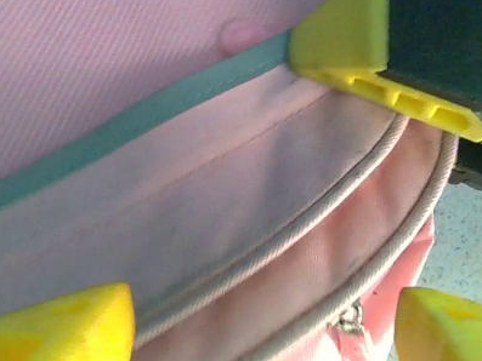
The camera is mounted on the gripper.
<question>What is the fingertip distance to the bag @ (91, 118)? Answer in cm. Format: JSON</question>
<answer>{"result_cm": 8.6}</answer>
